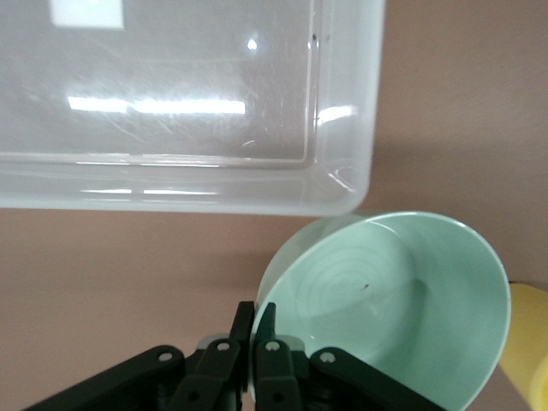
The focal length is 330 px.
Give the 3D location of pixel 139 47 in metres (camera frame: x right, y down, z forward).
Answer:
(-0.094, -0.111, 0.226)

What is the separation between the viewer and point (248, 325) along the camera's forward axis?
13.7cm

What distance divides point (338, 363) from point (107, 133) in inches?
8.64

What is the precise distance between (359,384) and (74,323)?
0.26 meters

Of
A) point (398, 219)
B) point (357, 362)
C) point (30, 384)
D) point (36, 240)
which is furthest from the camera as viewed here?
point (30, 384)

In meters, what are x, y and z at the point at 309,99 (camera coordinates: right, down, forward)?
(0.023, -0.078, 0.235)

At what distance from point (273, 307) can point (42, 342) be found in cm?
23.2

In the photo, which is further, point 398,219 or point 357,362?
point 398,219

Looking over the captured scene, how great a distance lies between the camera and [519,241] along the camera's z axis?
0.26m

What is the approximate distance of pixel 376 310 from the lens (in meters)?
0.19

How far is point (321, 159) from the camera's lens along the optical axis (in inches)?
9.63

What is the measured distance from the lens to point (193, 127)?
238 millimetres

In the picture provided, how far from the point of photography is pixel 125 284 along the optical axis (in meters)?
0.26

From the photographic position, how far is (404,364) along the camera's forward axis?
0.18 meters

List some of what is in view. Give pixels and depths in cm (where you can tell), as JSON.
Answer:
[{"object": "clear box", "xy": [172, 103]}, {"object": "bowl", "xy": [402, 300], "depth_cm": 19.1}]

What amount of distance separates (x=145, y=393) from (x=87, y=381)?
0.02 metres

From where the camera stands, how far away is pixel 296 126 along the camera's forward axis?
0.24 metres

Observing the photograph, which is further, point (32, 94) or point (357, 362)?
point (32, 94)
